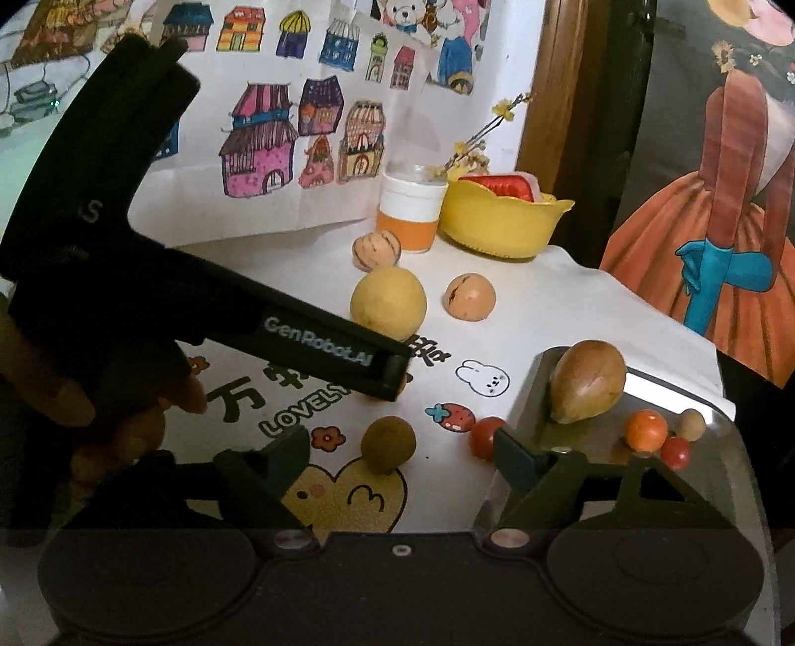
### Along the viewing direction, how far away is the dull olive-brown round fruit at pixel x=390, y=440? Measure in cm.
17.8 cm.

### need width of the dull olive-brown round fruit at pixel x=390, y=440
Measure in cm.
2.9 cm.

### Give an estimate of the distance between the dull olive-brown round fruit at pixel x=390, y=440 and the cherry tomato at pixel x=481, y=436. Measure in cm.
5.4 cm.

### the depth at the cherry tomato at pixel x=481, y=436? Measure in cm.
19.8 cm.

